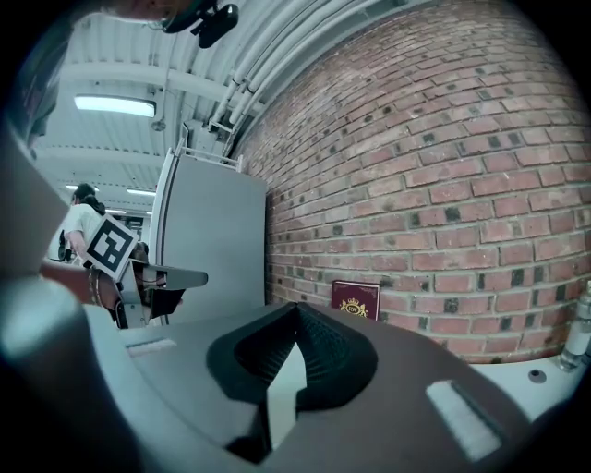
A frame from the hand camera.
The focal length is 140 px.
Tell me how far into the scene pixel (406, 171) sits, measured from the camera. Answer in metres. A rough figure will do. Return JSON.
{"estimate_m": 0.33}
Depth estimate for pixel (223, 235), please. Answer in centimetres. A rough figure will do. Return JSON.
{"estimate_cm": 61}
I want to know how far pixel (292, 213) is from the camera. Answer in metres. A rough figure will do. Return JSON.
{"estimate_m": 0.70}
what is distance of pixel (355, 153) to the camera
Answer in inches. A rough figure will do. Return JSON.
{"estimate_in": 18}
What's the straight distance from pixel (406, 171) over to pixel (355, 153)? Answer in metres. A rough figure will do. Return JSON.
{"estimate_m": 0.20}
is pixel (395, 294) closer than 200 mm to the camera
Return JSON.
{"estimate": false}
